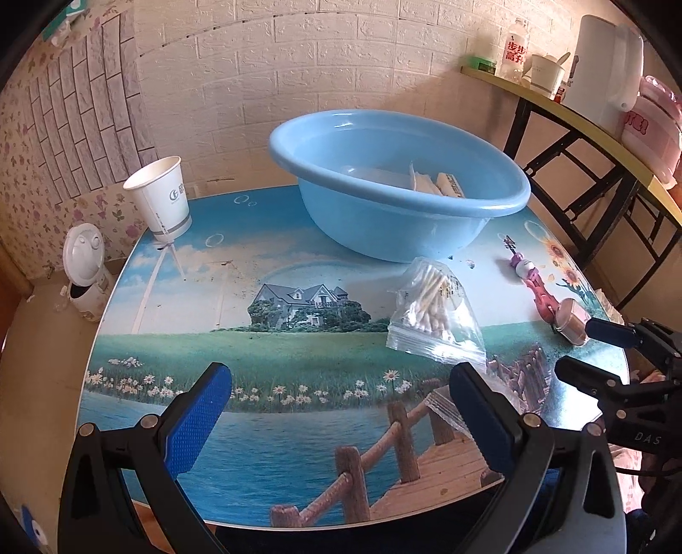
closest to lens, the picture-printed table seen at (273,438) or the paper cup seen at (159,200): The picture-printed table.
closer: the point at (195,357) or the point at (278,169): The point at (195,357).
the light blue basin seen at (503,209) range from camera: 144 millimetres.
the point at (181,367) or the tissue pack seen at (450,184) farther away: The tissue pack seen at (450,184).
distance the tissue pack seen at (450,184) to the picture-printed table seen at (273,438): 285 millimetres.
